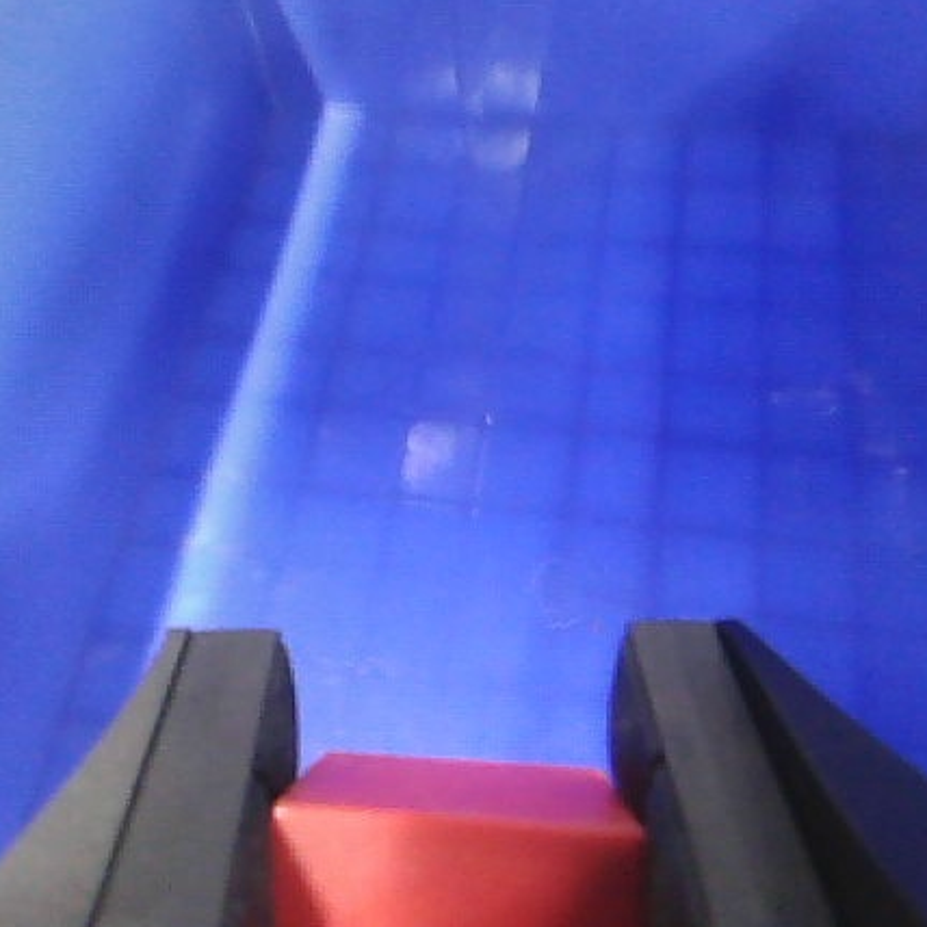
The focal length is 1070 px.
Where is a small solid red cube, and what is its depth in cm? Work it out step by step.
Position in the image: (408, 858)
Edge pixels: (273, 857), (642, 857)
Apparent size = 642 - 273 = 369 px
Real size ~ 3.2 cm
Distance = focal length * real size / apparent size = 1070 * 3.2 / 369 = 9.3 cm
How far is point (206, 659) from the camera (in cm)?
10.5
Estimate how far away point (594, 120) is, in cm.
46.1
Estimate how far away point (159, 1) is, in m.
0.359
